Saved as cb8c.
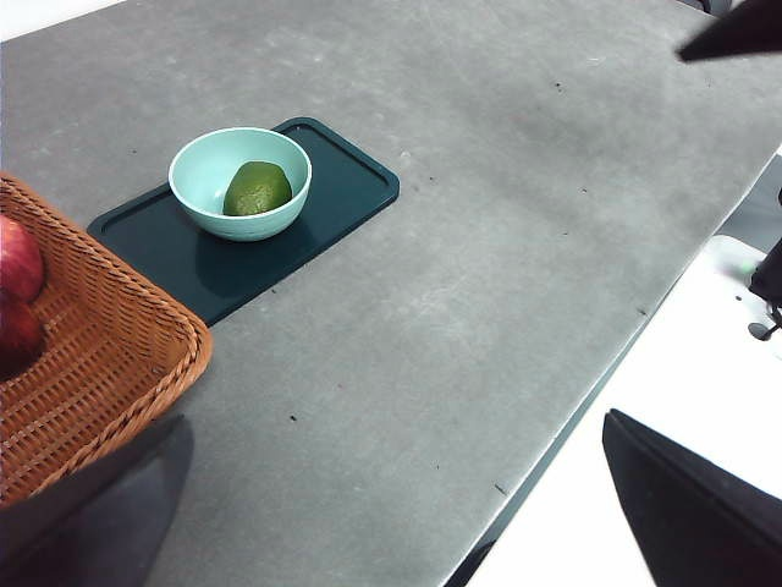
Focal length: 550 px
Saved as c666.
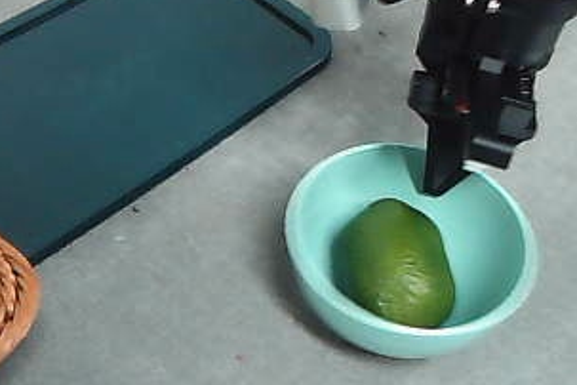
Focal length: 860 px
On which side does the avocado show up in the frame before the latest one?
left
